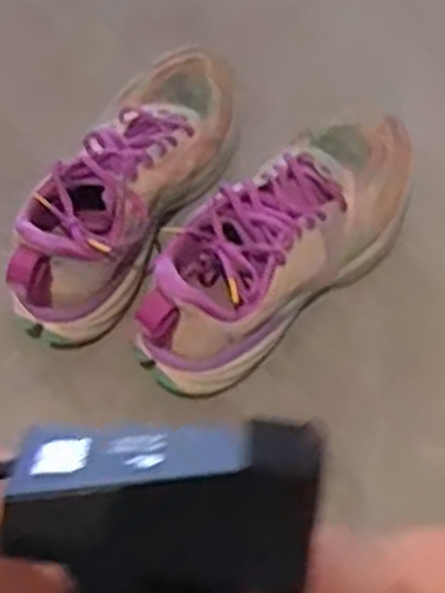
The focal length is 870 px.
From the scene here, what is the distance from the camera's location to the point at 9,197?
2.361 feet

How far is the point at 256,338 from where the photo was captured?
2.069ft

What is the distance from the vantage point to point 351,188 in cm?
66.4

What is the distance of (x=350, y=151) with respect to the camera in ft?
2.216

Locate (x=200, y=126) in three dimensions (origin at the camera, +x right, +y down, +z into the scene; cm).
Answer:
(-1.7, -13.4, 67.4)

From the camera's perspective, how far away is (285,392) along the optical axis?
2.147ft

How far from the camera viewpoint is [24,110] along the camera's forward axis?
2.570 feet

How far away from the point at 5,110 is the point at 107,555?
639 millimetres

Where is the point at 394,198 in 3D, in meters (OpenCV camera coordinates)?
(0.131, -0.077, 0.669)

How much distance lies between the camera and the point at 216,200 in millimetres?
602

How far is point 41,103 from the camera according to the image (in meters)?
0.785

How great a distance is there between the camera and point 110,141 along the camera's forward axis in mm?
619

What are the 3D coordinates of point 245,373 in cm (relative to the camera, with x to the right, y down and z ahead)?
(1.7, 5.6, 66.3)

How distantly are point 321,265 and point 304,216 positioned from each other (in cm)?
3.8
